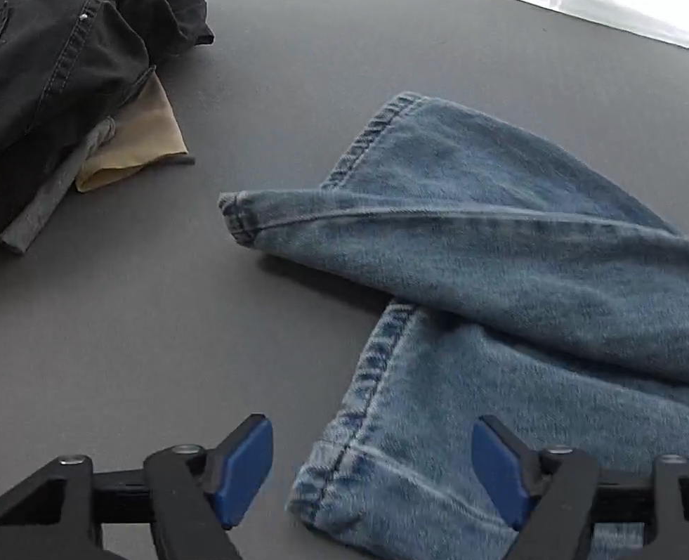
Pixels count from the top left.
Does the spot at pixel (565, 266) lie farther from the camera than the spot at pixel (562, 184)?
no
How far does the spot at pixel (632, 221) lie from the point of view of this shot? (in m) Roughly is fine. Number only.
0.31
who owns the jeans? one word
Unknown
Depth check: is the spot at pixel (646, 258) in front of the spot at pixel (291, 150) from the camera's point of view?
yes
Is the grey table at (93, 354) nearer than 0.13 m to the camera or not?
no
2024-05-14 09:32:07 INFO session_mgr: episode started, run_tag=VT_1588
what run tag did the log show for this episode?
Run tag is VT_1588
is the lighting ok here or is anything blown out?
Lighting is mostly soft and even, with only the top right corner looking very bright.
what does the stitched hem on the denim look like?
It has a faded, puckered edge with a darker line of stitching running along it.
